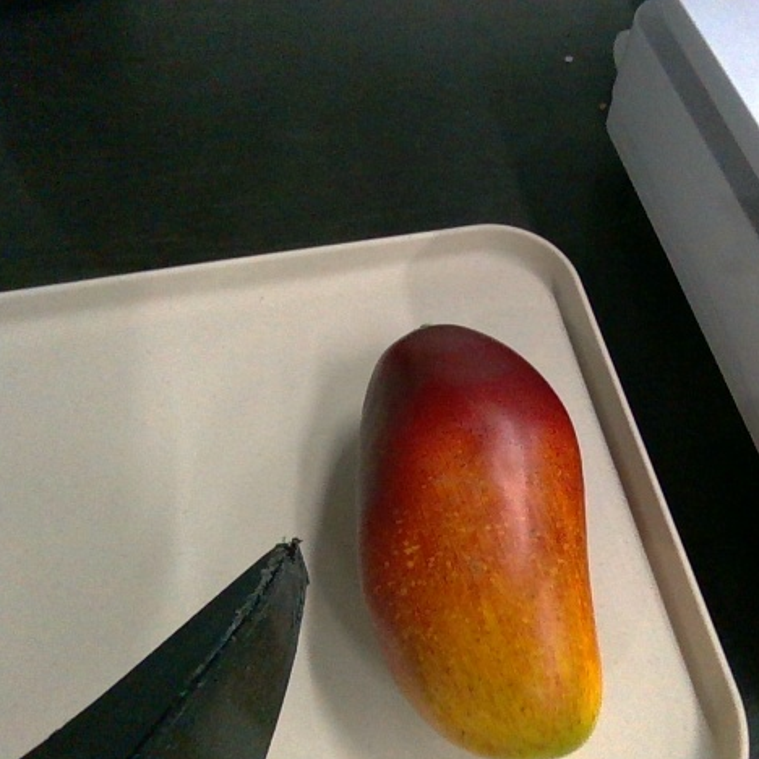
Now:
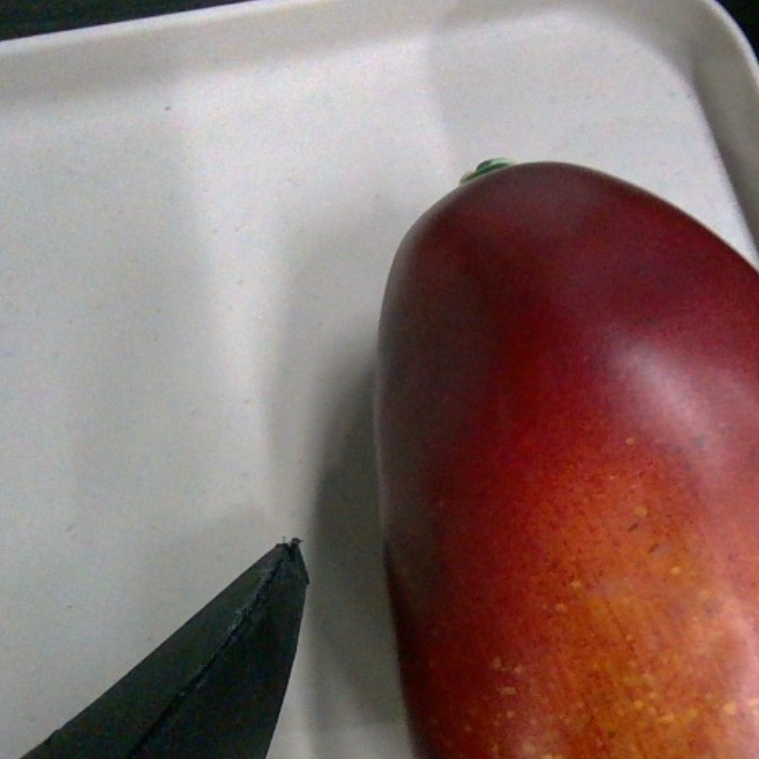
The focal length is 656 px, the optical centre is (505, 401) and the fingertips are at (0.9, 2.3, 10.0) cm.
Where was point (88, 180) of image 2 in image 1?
[215, 333]
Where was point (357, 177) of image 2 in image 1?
[360, 334]
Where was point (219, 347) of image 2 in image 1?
[277, 421]
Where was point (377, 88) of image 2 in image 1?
[374, 290]
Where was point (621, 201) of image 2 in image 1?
[479, 339]
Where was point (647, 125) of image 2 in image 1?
[526, 311]
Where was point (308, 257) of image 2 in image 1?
[330, 374]
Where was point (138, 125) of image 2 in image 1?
[245, 306]
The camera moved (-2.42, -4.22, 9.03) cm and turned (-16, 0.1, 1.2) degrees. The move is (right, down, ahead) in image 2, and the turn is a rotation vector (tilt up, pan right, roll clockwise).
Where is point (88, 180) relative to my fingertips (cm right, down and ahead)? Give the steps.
Same point in image 1: (215, 333)
Lens distortion: small
Corrected for the turn = (215, 333) rotated by (16, -0.1, -1.2) degrees = (190, 144)
Parallax in x = 190 - 88 = 102 px
Pixels from centre = 190 - 505 = -315 px
Depth = (focal length · move right - pixels from centre · move ahead) / parallax = (656 · (-2.42) - (-315) · 9.03) / 102 = (-1587.52 - (-2844.45)) / 102 = 1256.93 / 102 = 12.3 cm
Right of the camera = (x - centre x) · depth / focal length = (88 - 505) · 12.3 / 656 = -7.8 cm
Down from the camera = (y - centre y) · depth / focal length = (180 - 401) · 12.3 / 656 = -4.1 cm
From the fingertips = (right, down, depth) - fingertips = (-7.8, -4.1, 12.3) - (0.9, 2.3, 10.0) = (-8.7, -6.4, 2.3) cm
Between the fingers? no
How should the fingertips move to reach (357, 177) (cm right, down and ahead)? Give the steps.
Same point in image 1: (360, 334)
Lens distortion: small
Corrected for the turn = (360, 334) rotated by (16, -0.1, -1.2) degrees = (345, 142)
Parallax in y = 142 - 177 = -35 px
Pixels from centre = 142 - 401 = -259 px
Depth = (focal length · move down - pixels from centre · move ahead) / parallax = (656 · (-4.22) - (-259) · 9.03) / (-35) = (-2768.32 - (-2338.77)) / (-35) = -429.55 / (-35) = 12.3 cm
Right of the camera = (x - centre x) · depth / focal length = (357 - 505) · 12.3 / 656 = -2.8 cm
Down from the camera = (y - centre y) · depth / focal length = (177 - 401) · 12.3 / 656 = -4.2 cm
From the fingertips = (right, down, depth) - fingertips = (-2.8, -4.2, 12.3) - (0.9, 2.3, 10.0) = (-3.7, -6.5, 2.3) cm
Between the fingers? no
